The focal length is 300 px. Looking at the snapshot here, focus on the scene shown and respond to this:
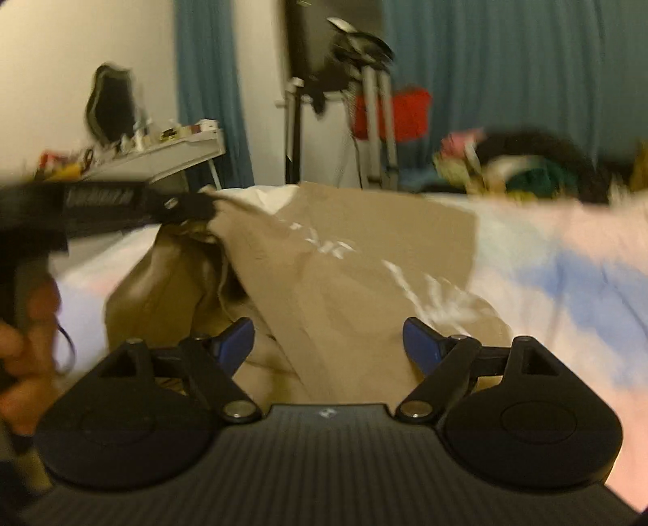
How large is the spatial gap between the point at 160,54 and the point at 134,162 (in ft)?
3.04

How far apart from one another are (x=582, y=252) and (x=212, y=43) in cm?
203.7

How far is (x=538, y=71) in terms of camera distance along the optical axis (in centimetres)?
98.2

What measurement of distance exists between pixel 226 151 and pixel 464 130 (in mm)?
1379

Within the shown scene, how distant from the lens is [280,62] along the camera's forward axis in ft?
4.93

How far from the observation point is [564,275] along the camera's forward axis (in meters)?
0.30

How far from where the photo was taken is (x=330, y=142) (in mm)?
1636

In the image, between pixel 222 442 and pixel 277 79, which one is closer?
pixel 222 442

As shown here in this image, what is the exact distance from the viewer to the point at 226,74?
152.3 cm

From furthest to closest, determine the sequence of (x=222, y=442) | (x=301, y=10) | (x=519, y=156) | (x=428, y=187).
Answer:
(x=301, y=10)
(x=428, y=187)
(x=519, y=156)
(x=222, y=442)

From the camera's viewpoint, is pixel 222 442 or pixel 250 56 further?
pixel 250 56

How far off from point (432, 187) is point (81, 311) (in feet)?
3.94

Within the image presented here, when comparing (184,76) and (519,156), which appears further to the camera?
(184,76)

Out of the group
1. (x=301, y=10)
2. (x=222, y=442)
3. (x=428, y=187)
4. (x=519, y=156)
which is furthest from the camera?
(x=301, y=10)

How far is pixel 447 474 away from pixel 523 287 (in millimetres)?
331

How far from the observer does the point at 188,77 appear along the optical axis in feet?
5.17

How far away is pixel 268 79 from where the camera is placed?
1575mm

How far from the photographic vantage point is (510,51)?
1.00m

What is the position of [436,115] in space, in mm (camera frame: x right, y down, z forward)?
(518, -667, 1296)

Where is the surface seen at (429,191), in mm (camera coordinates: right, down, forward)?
(406, -253, 1178)

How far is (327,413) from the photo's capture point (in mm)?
57

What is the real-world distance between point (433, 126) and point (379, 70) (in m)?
0.56

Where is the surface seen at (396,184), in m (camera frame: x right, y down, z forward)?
(0.275, -0.283, 1.207)
